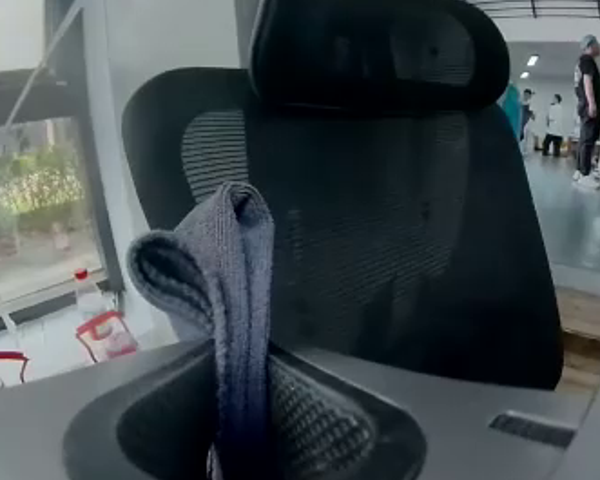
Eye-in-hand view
Which has more distance from the camera: the spot at <169, 263> or the spot at <104, 138>? Answer in a sentence. The spot at <104, 138> is more distant.
Given the spot at <218, 109> and the spot at <348, 156>, return the one farther from the camera. Answer in a sentence. The spot at <348, 156> is further away.
Identify the one closer to the camera: the spot at <91, 265> or the spot at <245, 308>. Answer in a sentence. It looks like the spot at <245, 308> is nearer.
Work out how far the spot at <245, 11> is from the camera's viewpoint. I need it in millimeters. Tell me briefly. Maybe 213 mm.
